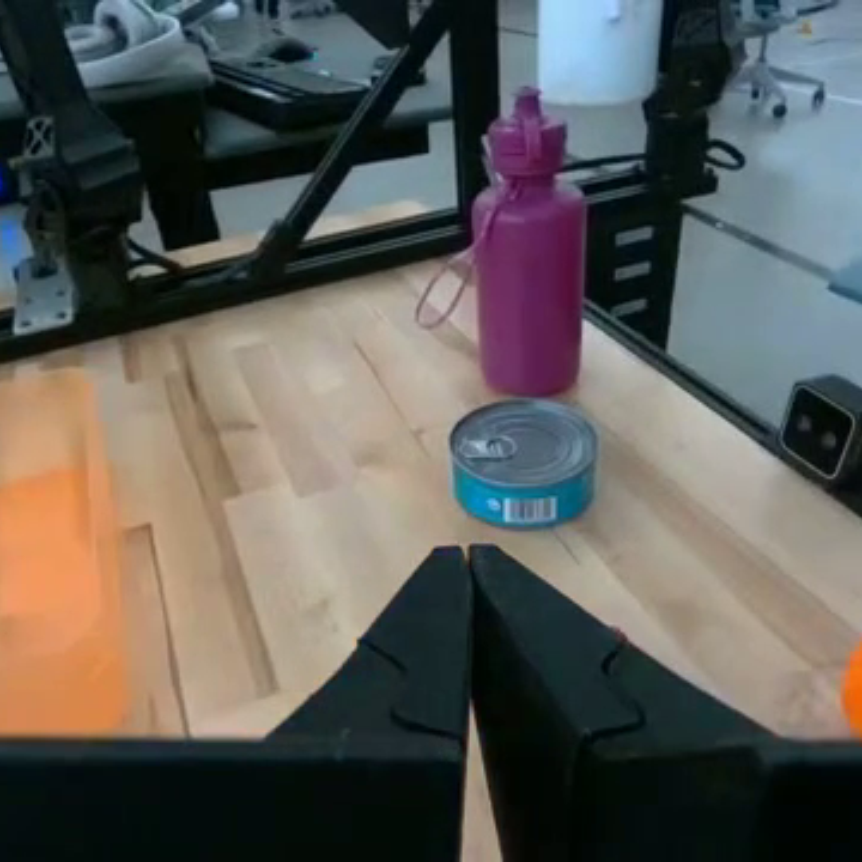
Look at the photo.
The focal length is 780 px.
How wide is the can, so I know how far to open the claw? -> 0.078 m
